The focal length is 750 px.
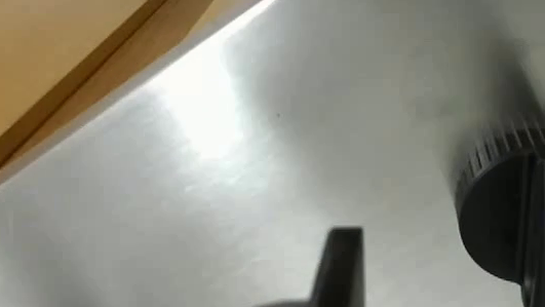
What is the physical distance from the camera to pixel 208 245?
37.0 cm

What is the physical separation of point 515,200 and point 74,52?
420 millimetres

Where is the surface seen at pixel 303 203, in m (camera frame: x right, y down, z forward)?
(0.015, 0.023, 0.352)

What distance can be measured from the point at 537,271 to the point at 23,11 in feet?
1.924

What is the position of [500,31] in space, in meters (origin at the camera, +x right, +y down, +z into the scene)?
(0.093, -0.051, 0.301)

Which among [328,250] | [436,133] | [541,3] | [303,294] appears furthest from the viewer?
[303,294]

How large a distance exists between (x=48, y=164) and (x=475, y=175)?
0.615ft

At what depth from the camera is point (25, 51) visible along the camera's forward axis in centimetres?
63.2

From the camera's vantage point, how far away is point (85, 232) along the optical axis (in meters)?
0.374

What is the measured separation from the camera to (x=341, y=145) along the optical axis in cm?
33.5

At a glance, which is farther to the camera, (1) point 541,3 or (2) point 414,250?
(2) point 414,250

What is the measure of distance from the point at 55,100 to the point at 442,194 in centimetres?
32.0

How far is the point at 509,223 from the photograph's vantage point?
0.312m

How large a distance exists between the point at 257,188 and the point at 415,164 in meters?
0.073

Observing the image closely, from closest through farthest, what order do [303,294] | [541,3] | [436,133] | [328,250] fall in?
[328,250] → [541,3] → [436,133] → [303,294]

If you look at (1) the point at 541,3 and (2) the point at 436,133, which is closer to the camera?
(1) the point at 541,3

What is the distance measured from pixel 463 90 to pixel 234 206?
11.8 cm

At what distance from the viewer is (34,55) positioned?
62.2cm

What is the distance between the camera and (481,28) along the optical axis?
30.1cm

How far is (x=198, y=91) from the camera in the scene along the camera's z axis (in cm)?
33.2

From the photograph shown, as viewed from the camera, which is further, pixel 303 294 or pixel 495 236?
pixel 303 294

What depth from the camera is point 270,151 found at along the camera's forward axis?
0.341 meters

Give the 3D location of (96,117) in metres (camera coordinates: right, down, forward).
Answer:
(-0.073, -0.015, 0.344)
